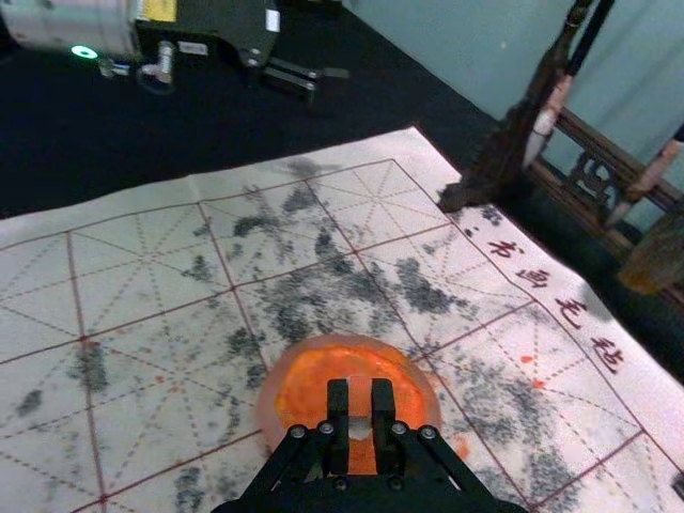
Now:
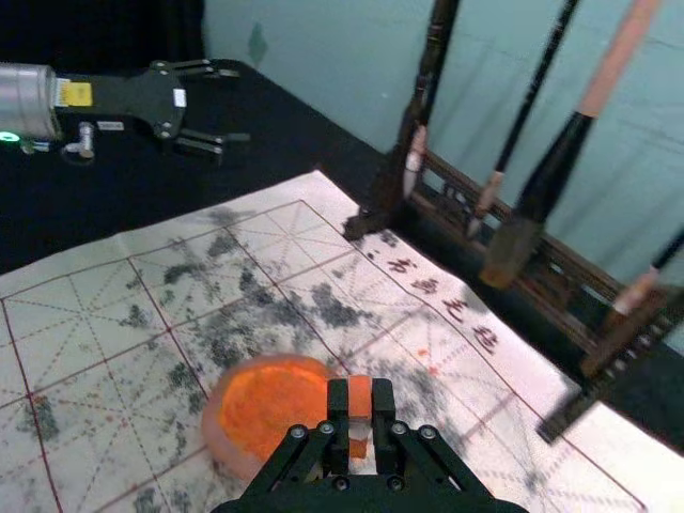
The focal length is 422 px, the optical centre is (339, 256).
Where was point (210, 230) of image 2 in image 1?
[288, 181]
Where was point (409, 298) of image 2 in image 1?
[513, 290]
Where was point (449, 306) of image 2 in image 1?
[563, 306]
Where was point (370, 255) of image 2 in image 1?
[468, 232]
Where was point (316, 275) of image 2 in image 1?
[403, 247]
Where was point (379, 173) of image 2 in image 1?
[497, 134]
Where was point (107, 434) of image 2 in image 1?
[156, 396]
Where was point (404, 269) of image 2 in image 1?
[508, 254]
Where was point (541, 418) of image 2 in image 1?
[678, 468]
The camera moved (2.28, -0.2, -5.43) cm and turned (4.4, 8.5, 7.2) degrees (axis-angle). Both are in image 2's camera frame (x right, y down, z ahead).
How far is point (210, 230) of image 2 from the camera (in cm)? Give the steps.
Same point in image 1: (288, 181)
Lens distortion: small
With the camera's turn undone = (288, 181) rotated by (-4.4, -8.5, -7.2) degrees = (217, 223)
Parallax in x = 217 - 210 = 7 px, too small to triangulate
Estimated depth ≈ 43.2 cm
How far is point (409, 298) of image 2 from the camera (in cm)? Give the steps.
Same point in image 1: (513, 290)
Lens distortion: small
With the camera's turn undone = (513, 290) rotated by (-4.4, -8.5, -7.2) degrees = (449, 303)
Parallax in x = 449 - 409 = 40 px
Pixels from centre = 449 - 339 = 110 px
Depth = (focal length · move right - pixels from centre · move ahead) / parallax = (422 · 2.28 - 110 · (-5.43)) / 40 = (962.16 - (-597.3)) / 40 = 1559.46 / 40 = 39.0 cm
